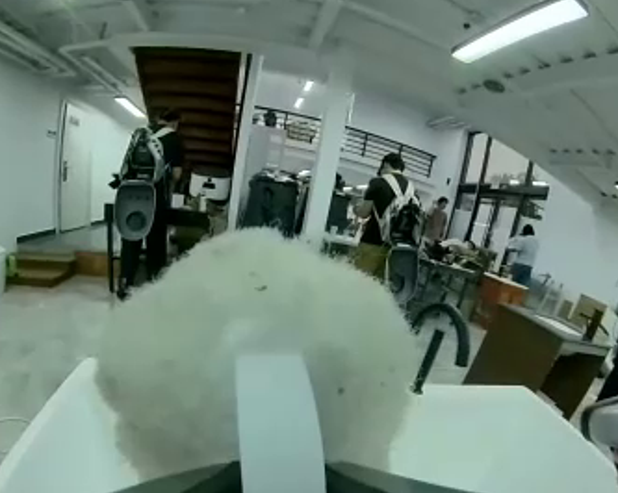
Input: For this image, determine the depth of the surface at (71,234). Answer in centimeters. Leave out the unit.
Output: 359.4
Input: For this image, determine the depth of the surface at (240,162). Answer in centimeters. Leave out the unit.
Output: 323.3
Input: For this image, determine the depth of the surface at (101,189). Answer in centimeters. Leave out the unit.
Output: 467.4
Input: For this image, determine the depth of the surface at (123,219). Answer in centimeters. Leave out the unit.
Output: 187.3
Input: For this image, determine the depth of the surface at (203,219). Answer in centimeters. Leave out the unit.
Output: 242.2
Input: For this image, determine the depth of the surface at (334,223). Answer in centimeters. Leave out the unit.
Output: 333.0
